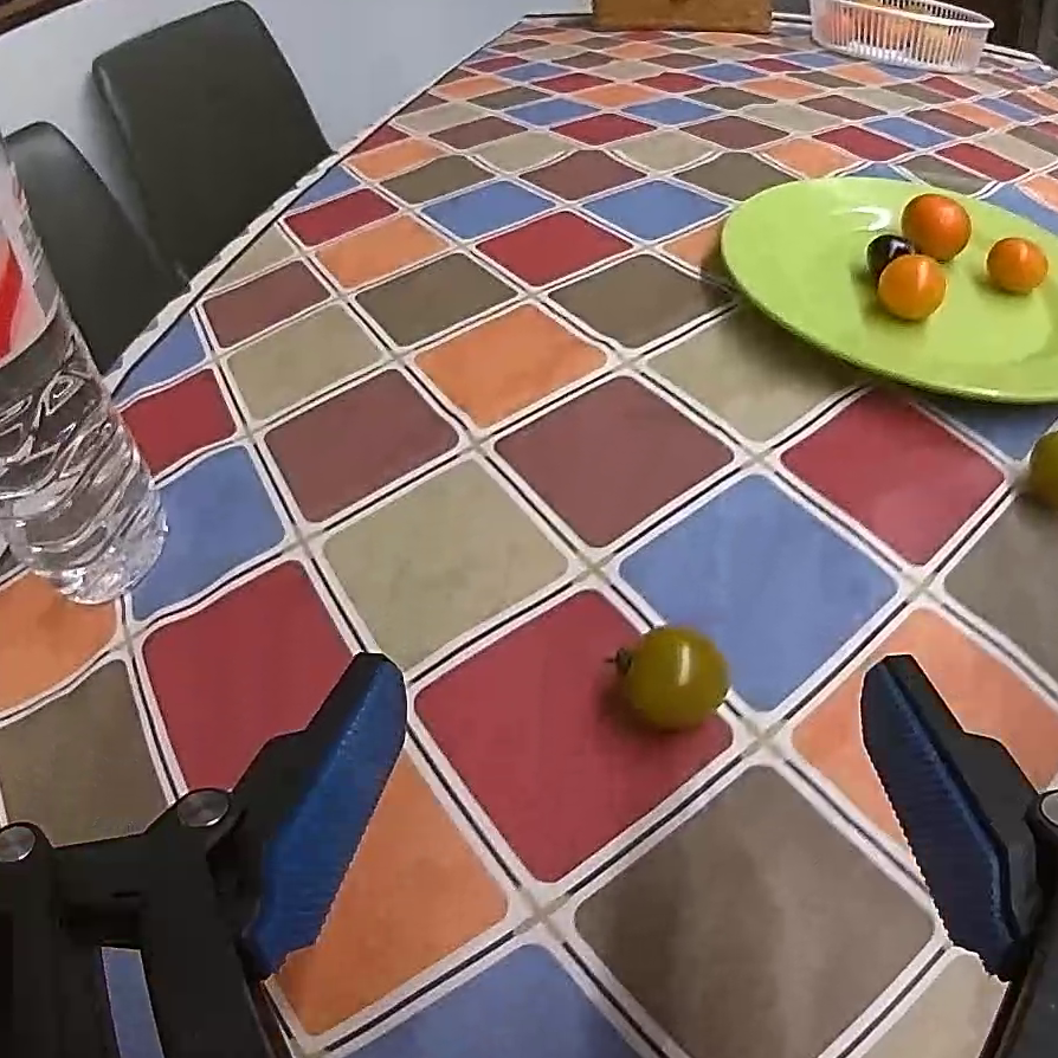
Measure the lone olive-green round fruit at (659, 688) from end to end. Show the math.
Real span ≈ 3.0 cm
Edge pixels: (624, 710), (720, 651)
Span in pixels = √((720 - 624)² + (710 - 651)²) = 113 px
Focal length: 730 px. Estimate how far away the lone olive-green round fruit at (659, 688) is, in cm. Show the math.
Distance from the camera = focal length × real span / span in pixels = 730 × 3.0 / 113 = 19.4 cm
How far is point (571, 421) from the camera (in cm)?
28.2
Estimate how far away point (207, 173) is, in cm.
82.8
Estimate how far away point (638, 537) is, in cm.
24.1
